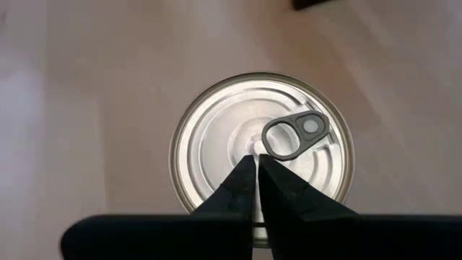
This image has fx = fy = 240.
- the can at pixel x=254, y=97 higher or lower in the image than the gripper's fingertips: higher
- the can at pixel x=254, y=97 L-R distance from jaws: right: 0.004 meters
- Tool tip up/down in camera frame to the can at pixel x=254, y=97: up
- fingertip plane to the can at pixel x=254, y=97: 0.056 meters
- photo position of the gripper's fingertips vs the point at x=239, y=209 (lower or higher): higher
